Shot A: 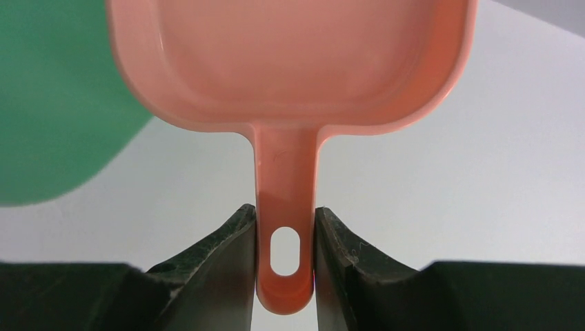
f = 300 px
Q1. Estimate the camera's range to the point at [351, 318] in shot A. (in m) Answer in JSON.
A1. {"answer_m": 0.061}

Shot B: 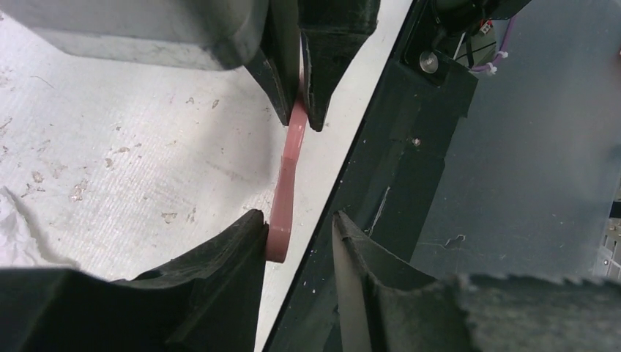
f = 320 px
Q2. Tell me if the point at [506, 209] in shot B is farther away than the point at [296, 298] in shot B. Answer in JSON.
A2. {"answer": true}

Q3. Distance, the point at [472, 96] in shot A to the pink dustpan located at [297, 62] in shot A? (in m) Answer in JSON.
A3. {"answer_m": 0.241}

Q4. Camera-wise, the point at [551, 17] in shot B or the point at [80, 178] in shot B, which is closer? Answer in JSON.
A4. {"answer": "point at [80, 178] in shot B"}

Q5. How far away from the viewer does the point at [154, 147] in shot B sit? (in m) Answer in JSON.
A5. {"answer_m": 0.305}

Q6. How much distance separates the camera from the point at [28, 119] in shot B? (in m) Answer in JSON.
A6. {"answer_m": 0.270}

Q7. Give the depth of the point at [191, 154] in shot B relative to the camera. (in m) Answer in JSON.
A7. {"answer_m": 0.317}

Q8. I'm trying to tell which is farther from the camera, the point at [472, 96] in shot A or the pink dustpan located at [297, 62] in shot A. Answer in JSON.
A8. {"answer": "point at [472, 96] in shot A"}

